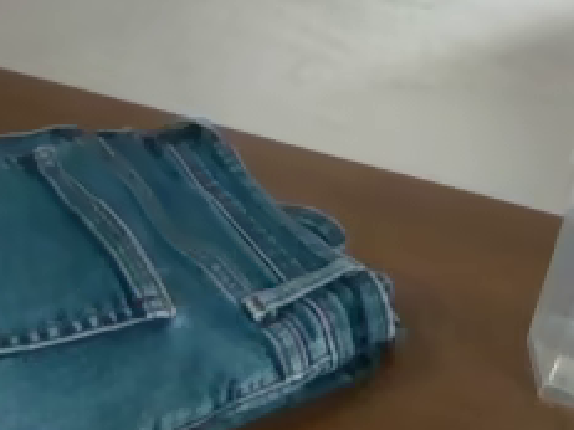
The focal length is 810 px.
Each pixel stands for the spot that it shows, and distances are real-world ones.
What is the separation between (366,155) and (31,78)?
0.276 m

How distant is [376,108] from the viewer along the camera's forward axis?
2.016 feet

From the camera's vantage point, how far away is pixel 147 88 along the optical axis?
641mm

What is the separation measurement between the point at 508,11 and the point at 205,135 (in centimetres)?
23.8

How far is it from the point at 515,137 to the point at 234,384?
36.5cm

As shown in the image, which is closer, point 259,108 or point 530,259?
point 530,259

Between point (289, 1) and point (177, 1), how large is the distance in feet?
0.280

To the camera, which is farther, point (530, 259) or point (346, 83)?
point (346, 83)

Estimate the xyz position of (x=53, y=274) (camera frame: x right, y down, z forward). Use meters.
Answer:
(-0.096, 0.024, 0.329)

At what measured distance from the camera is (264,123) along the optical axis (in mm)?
636

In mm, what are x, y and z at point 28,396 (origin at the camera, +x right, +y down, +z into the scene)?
(-92, 64, 284)

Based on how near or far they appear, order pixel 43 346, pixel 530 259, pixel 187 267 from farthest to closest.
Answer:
pixel 530 259 > pixel 187 267 > pixel 43 346

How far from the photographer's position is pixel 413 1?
22.68 inches

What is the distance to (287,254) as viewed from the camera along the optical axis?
1.292 feet

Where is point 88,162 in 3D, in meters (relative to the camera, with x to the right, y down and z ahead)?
(-0.104, -0.027, 0.423)

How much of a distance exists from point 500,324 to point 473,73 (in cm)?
20.4

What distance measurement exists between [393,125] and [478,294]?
17.2cm

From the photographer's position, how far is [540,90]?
587mm

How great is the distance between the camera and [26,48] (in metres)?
0.645

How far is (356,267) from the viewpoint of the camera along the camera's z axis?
0.394 metres

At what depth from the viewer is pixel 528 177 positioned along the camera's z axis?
616 mm

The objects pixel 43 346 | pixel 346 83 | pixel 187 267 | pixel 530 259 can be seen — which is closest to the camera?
pixel 43 346
